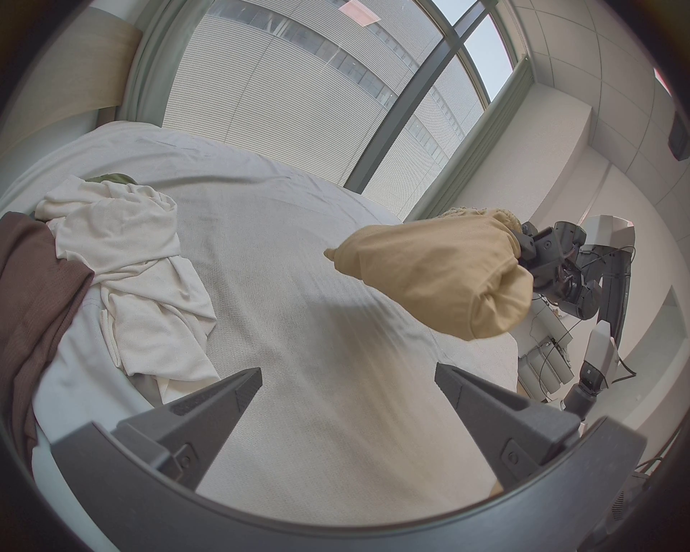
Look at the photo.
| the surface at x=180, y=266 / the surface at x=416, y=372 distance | 36.1 cm |
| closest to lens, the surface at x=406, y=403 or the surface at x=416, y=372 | the surface at x=406, y=403 |
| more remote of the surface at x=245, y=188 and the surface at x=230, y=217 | the surface at x=245, y=188 |
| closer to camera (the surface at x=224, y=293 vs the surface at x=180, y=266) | the surface at x=180, y=266 |
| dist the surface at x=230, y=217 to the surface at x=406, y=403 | 42.8 cm |
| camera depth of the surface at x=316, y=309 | 27.0 cm |
